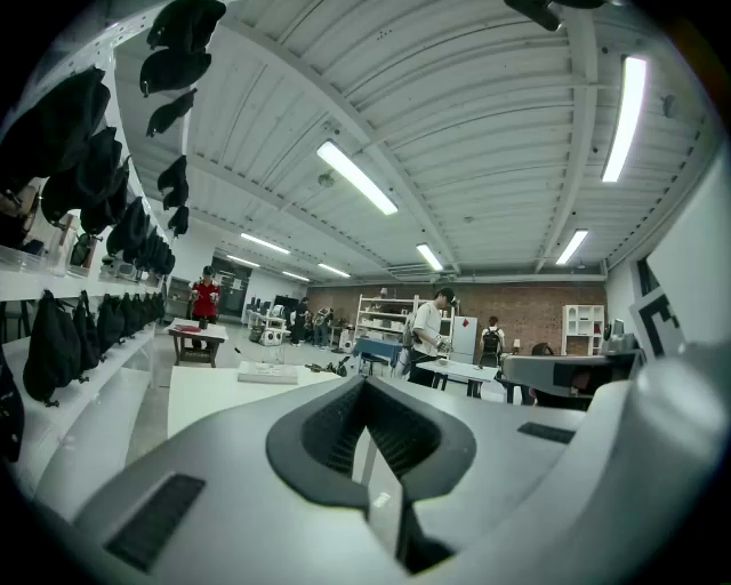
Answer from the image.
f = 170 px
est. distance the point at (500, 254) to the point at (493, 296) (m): 1.14
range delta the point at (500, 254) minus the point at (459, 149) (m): 1.90
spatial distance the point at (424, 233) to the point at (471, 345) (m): 2.64
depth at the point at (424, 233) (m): 3.16
